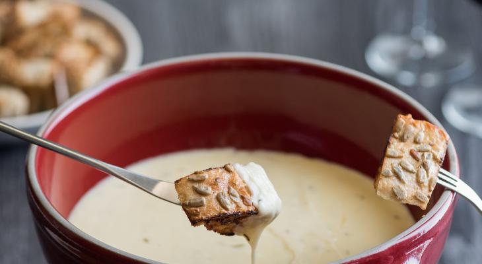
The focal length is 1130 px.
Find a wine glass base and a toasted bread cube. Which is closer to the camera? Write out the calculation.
Wine glass base: pixel (419, 59), depth: about 82.4 cm
Toasted bread cube: pixel (411, 162), depth: about 44.0 cm
Comparison: 44.0 < 82.4
Closer to the camera: toasted bread cube
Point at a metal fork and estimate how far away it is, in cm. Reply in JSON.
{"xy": [459, 187], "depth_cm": 44.1}
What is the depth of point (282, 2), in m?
0.87
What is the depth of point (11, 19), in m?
0.78
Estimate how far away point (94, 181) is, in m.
0.53
